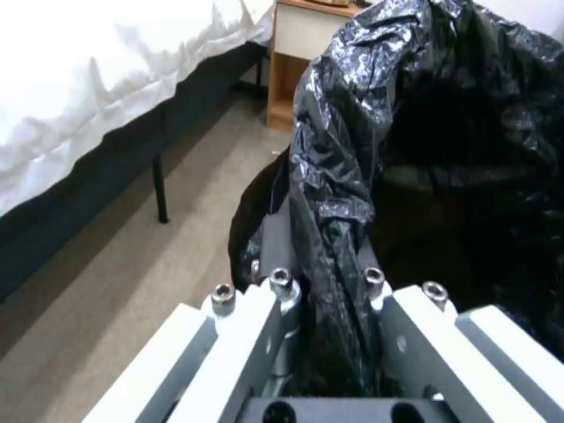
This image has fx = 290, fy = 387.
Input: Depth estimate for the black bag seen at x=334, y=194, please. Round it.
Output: 4 in.
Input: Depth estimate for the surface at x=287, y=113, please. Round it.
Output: 55 in.
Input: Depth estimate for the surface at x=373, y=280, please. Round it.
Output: 4 in.
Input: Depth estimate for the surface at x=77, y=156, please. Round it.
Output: 18 in.
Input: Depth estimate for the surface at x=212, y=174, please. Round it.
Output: 43 in.
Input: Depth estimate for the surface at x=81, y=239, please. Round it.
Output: 31 in.
